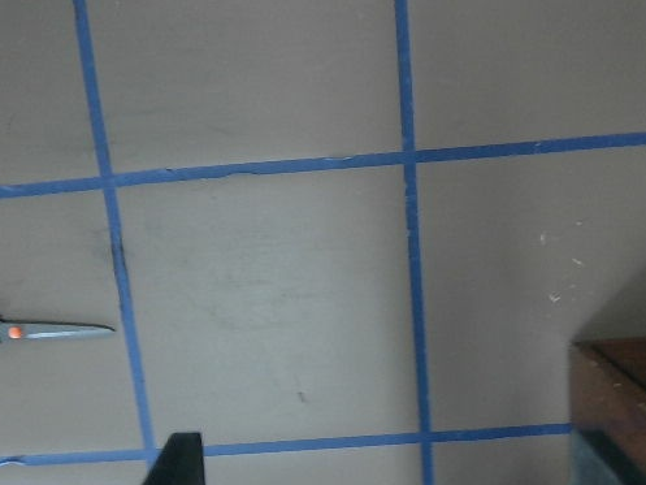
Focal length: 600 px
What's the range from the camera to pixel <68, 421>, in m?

roughly 0.52 meters

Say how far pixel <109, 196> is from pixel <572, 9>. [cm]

roughly 39 centimeters

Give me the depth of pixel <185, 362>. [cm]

roughly 51 centimeters

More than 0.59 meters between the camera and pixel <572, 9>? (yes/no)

no

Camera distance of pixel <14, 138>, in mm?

roughly 489 millimeters

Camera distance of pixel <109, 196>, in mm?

roughly 491 millimeters

